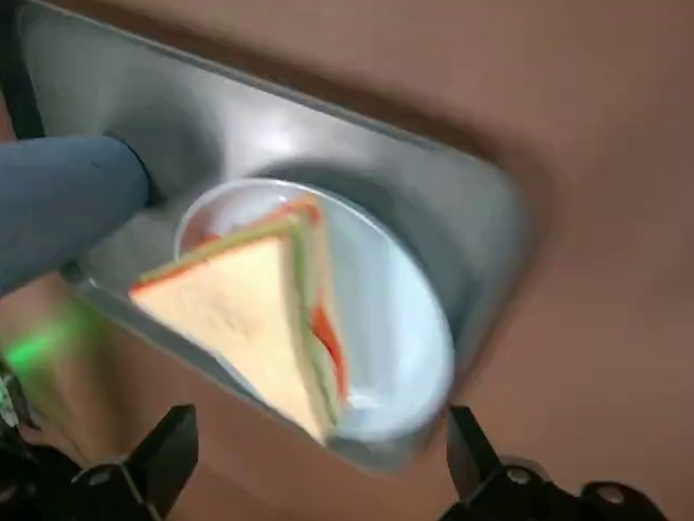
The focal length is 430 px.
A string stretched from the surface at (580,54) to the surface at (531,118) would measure 27 mm.
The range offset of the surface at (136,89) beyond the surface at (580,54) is 99 mm.
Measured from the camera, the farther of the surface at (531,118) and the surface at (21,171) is the surface at (21,171).
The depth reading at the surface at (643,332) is 195 mm.
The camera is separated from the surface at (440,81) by 182 mm.
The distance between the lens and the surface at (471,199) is 197 mm.
